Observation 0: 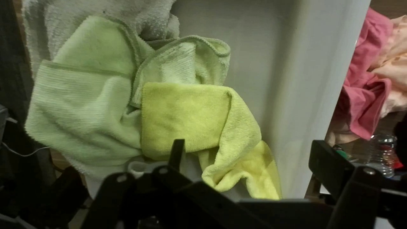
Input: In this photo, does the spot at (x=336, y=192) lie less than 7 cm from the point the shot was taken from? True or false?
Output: false
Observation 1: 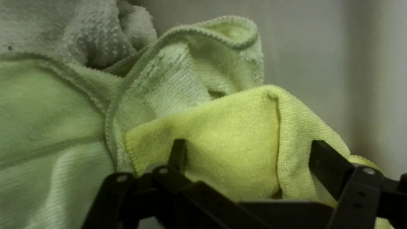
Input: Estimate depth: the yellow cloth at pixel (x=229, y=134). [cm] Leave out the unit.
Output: 15.1
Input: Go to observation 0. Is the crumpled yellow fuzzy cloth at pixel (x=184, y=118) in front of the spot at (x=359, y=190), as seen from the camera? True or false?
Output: false
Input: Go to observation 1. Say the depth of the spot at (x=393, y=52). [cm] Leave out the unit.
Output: 15.4
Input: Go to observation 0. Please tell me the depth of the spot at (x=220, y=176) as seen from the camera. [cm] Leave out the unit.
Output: 28.8
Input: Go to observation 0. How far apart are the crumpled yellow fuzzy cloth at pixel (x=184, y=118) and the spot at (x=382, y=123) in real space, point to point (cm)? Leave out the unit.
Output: 56.4
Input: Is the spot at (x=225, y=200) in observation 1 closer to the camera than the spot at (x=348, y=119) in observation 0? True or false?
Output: true
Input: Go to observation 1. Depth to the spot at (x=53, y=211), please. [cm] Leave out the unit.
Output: 13.4
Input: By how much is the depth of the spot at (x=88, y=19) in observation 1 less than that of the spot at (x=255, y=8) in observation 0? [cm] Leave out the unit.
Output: 14.6
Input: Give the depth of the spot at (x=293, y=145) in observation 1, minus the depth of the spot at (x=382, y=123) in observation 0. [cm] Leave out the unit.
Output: -43.7
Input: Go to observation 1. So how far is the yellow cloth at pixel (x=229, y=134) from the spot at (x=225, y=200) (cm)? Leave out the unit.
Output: 6.8
